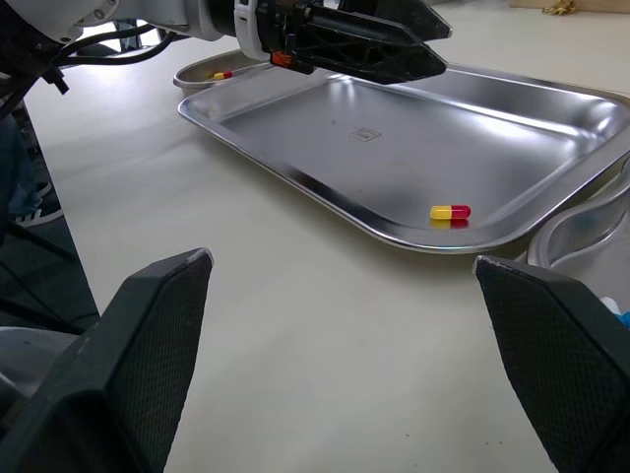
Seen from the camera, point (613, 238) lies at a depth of 172 mm.
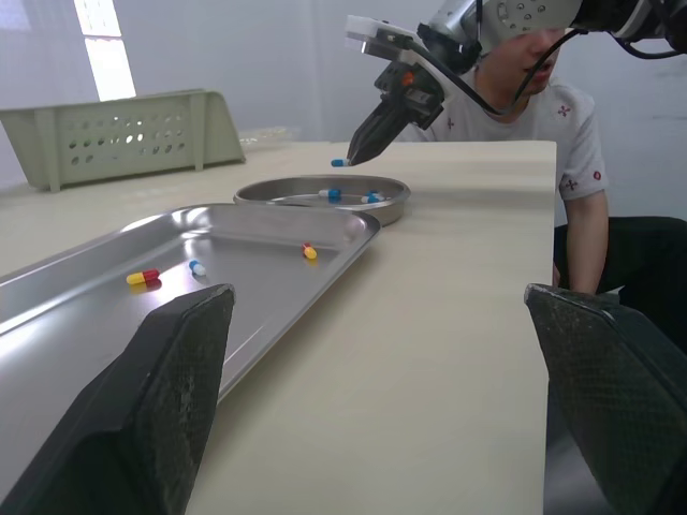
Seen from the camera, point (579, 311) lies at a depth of 80 mm.
